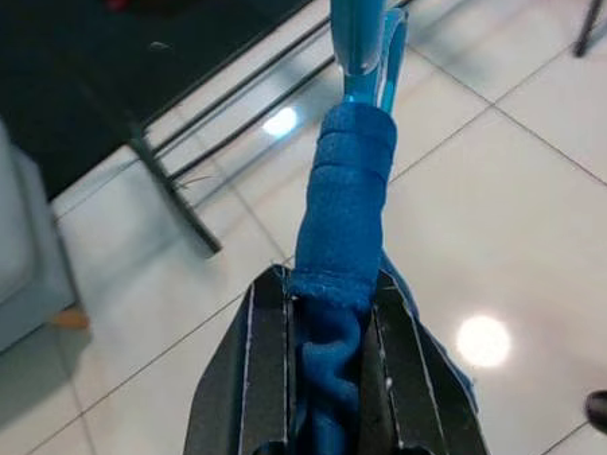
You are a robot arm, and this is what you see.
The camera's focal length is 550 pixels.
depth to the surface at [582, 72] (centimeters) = 109.1
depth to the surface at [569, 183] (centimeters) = 98.4
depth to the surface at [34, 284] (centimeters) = 93.7
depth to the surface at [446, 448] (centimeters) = 6.6
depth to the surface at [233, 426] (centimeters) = 6.8
